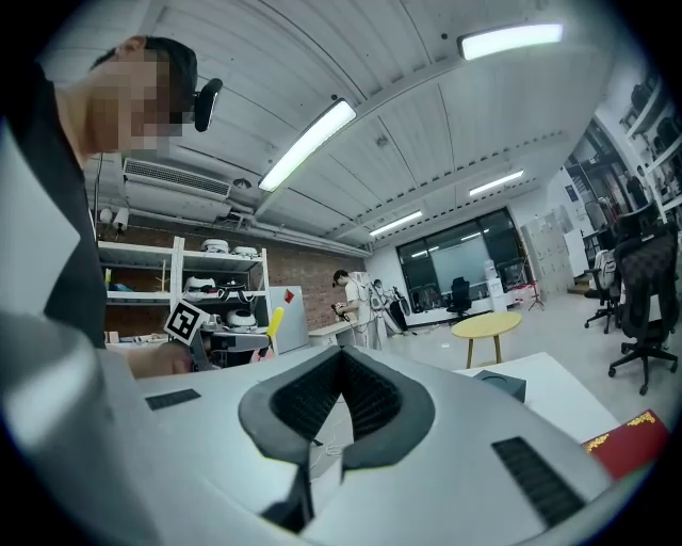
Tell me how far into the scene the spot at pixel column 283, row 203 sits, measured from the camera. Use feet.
8.4 ft

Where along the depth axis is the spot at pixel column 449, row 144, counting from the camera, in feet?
5.8 ft

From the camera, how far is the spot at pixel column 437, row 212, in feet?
13.1 ft

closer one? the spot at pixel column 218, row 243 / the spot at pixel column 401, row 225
the spot at pixel column 218, row 243

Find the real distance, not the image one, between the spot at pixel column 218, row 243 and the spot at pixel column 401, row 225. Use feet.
14.5 ft

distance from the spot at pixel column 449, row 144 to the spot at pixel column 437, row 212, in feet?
8.2 ft

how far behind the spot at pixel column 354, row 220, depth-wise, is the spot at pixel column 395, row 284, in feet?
4.1 ft

